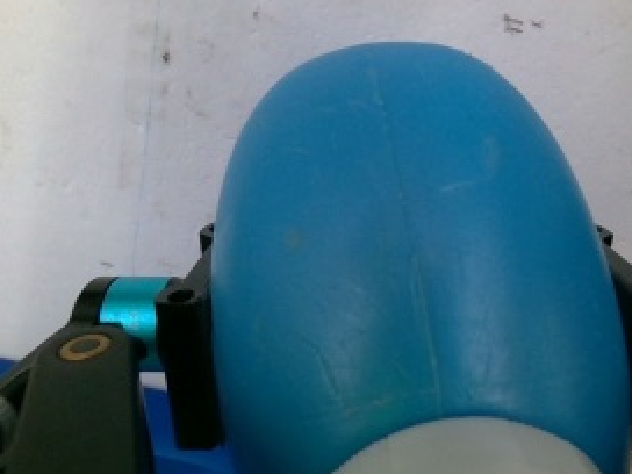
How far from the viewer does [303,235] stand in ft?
0.23

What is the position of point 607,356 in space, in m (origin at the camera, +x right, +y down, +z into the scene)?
(0.040, 0.016, 0.066)

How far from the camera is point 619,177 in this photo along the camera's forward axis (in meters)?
0.21

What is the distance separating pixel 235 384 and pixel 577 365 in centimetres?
4.6

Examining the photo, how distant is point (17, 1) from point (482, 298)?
0.21m

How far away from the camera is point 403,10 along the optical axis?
19.4cm

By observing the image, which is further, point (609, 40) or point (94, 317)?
point (609, 40)

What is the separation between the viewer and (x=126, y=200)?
0.731ft

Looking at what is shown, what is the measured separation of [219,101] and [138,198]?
0.06 metres

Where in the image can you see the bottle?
(410, 249)

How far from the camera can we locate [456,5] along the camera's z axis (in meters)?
0.19

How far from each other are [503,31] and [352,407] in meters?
0.18

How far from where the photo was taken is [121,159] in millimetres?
217

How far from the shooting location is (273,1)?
0.20 metres

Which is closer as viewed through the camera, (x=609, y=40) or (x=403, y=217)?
(x=403, y=217)

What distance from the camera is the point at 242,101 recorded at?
20.7cm

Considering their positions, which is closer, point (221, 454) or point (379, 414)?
point (379, 414)

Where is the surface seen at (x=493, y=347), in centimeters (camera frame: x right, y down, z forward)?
(2.2, 1.4, 6.2)
